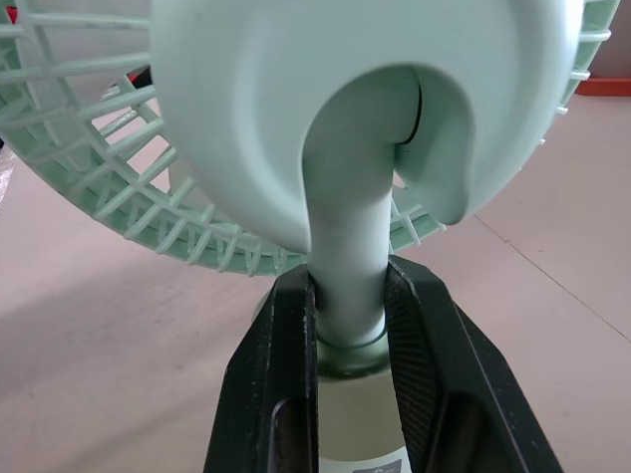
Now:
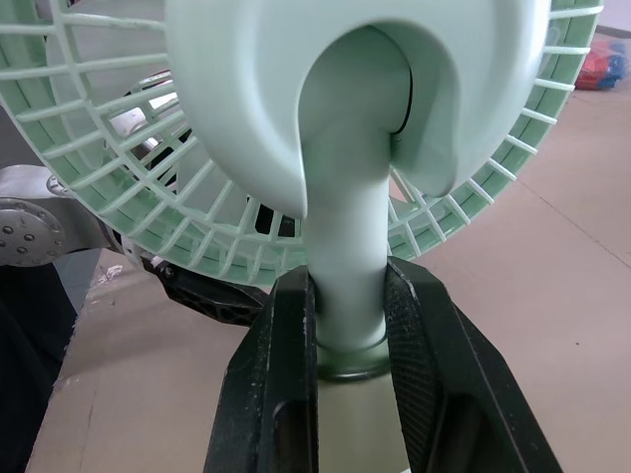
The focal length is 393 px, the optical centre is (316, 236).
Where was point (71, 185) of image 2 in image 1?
moved
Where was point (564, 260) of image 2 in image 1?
[479, 276]
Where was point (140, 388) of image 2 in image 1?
out of view
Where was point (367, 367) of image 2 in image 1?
moved
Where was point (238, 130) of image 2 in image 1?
moved
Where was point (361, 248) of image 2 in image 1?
moved
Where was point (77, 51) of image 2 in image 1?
moved
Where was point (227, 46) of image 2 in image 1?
moved
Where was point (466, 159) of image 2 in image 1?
moved
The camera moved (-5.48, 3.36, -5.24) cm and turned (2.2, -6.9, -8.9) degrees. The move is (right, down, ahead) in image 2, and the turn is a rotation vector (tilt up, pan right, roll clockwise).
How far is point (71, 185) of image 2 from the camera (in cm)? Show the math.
In image 1: it moved, so can't triangulate
Depth ≈ 9.2 cm
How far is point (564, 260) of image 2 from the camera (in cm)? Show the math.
In image 1: (479, 276)
Lens distortion: small
Without the rotation = (479, 276) rotated by (-2.2, 6.9, 8.9) degrees = (529, 324)
Shift in y = 324 − 260 = 64 px
Pixels from centre = 324 − 236 = 88 px
Depth = (focal length × move down − pixels from centre × move ahead) / shift = (393 × 3.36 − 88 × (-5.24)) / 64 = (1320.48 − (-461.12)) / 64 = 1781.6 / 64 = 27.8 cm
